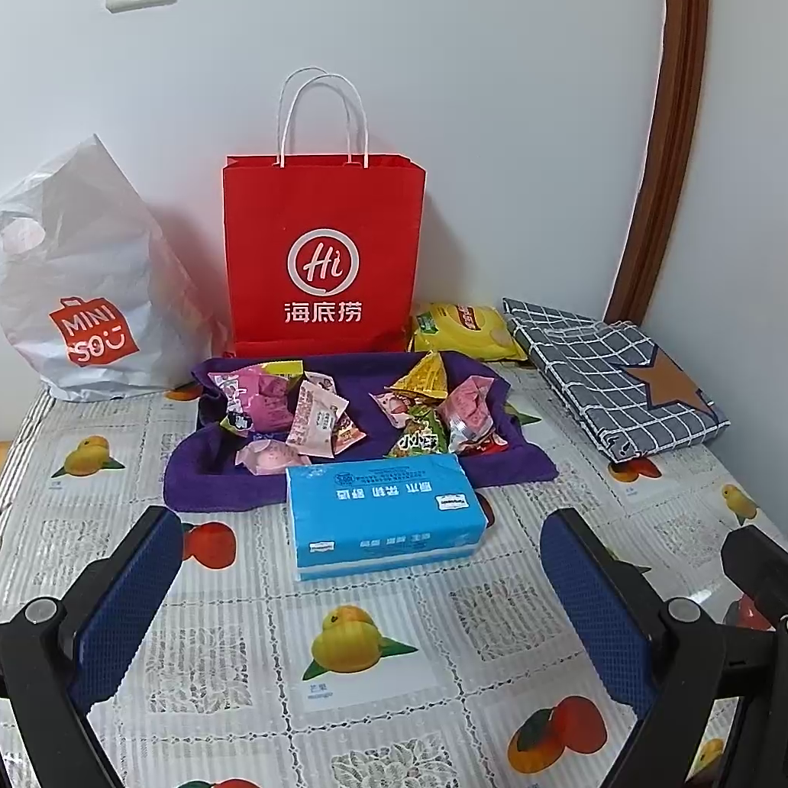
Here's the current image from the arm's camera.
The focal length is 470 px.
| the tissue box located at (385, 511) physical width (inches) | 3.6 |
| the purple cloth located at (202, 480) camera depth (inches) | 15.8 |
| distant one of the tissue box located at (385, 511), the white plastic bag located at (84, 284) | white plastic bag |
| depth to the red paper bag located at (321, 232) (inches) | 20.4 |
